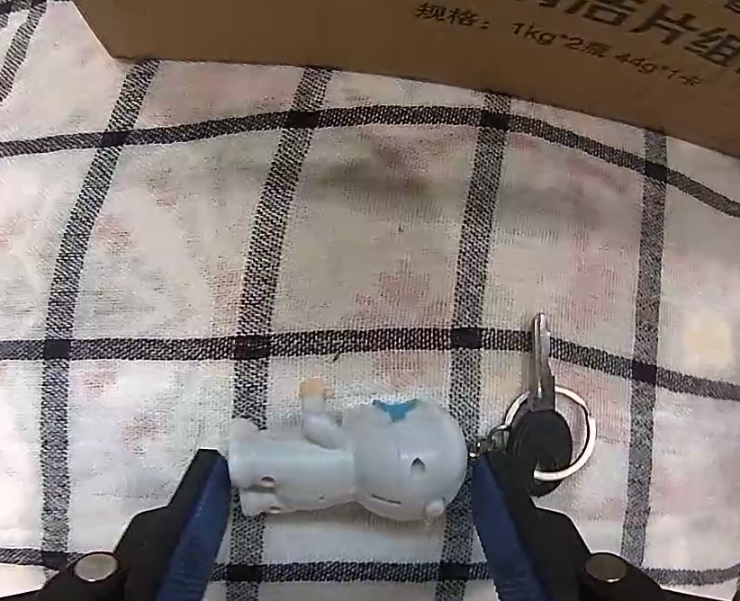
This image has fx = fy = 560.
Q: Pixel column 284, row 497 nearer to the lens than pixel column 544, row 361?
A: yes
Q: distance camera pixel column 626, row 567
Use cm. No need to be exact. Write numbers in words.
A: seven centimetres
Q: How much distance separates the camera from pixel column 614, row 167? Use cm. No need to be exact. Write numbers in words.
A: fifteen centimetres
